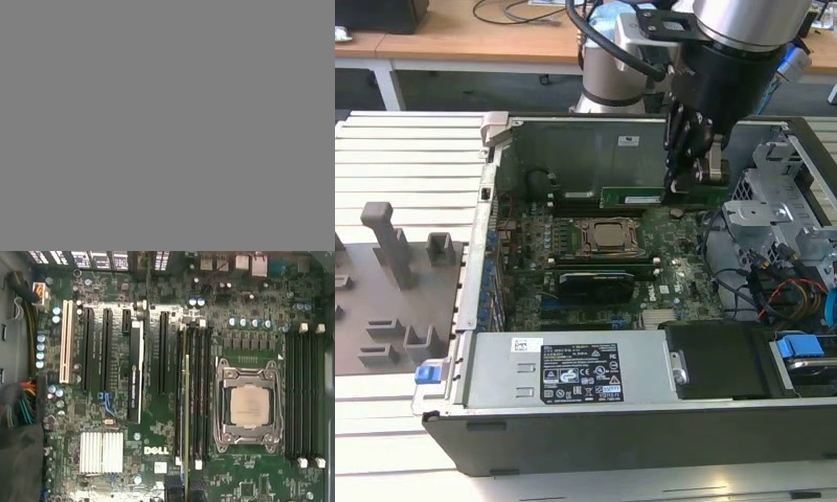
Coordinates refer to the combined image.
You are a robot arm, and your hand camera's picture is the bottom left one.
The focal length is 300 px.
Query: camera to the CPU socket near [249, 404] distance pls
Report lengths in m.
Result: approximately 0.331 m
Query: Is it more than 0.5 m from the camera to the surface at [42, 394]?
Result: no
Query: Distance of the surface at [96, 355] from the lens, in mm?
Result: approximately 325 mm
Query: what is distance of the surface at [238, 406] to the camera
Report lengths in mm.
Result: approximately 330 mm
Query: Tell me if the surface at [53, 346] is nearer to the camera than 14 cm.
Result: no
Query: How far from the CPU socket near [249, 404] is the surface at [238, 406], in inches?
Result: approximately 0.5 in
